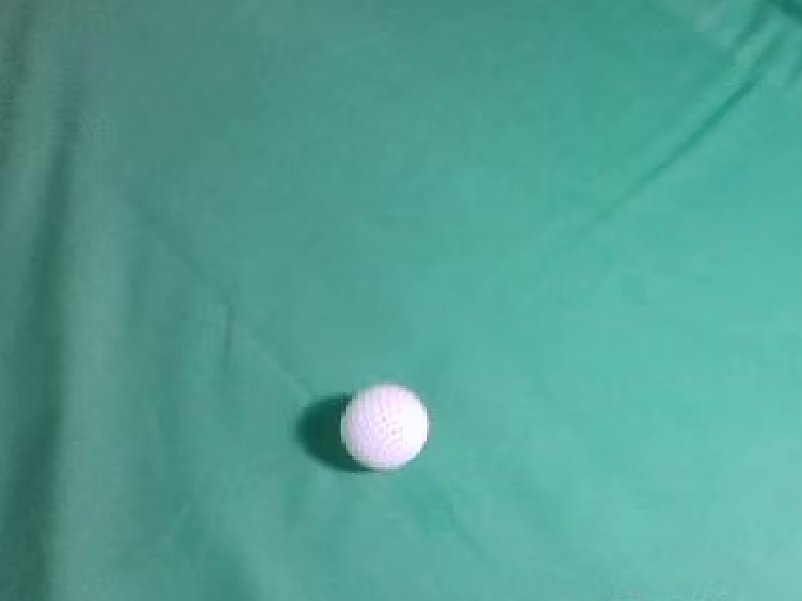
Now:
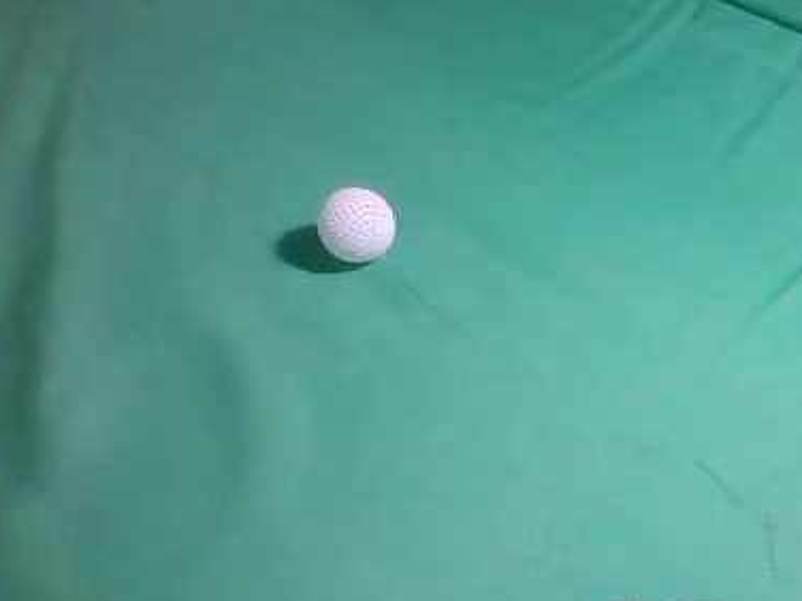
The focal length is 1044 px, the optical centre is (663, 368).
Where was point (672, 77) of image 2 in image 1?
[759, 173]
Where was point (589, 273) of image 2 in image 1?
[645, 490]
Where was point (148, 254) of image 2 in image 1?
[158, 426]
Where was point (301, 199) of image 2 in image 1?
[327, 349]
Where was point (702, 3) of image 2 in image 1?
out of view
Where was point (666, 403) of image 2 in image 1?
out of view
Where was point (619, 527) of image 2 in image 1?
out of view
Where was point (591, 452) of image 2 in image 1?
out of view
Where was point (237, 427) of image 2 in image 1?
out of view
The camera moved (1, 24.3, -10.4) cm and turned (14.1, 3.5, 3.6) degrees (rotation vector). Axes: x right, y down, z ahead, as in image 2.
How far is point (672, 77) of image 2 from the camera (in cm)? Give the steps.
Match in image 1: (759, 173)
Lens distortion: small
Corrected for the turn = (759, 173) rotated by (-14.1, -3.5, -3.6) degrees = (690, 429)
Parallax in y = 429 - 77 = 352 px
Pixels from centre = 429 - 368 = 61 px
Depth = (focal length · move down - pixels from centre · move ahead) / parallax = (1044 · 24.3 - 61 · (-10.4)) / 352 = (25369.2 - (-634.4)) / 352 = 26003.6 / 352 = 73.9 cm
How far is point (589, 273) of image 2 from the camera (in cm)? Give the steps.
Match in image 1: (645, 490)
Lens distortion: small
Corrected for the turn = (645, 490) rotated by (-14.1, -3.5, -3.6) degrees = (594, 768)
Parallax in y = 768 - 273 = 495 px
Pixels from centre = 768 - 368 = 400 px
Depth = (focal length · move down - pixels from centre · move ahead) / parallax = (1044 · 24.3 - 400 · (-10.4)) / 495 = (25369.2 - (-4160)) / 495 = 29529.2 / 495 = 59.7 cm
